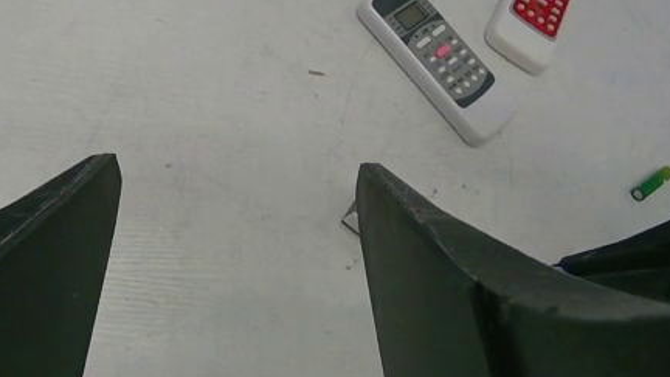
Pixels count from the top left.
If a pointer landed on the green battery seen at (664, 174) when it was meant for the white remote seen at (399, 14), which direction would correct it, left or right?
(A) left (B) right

A

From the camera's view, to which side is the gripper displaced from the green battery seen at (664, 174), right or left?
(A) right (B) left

B

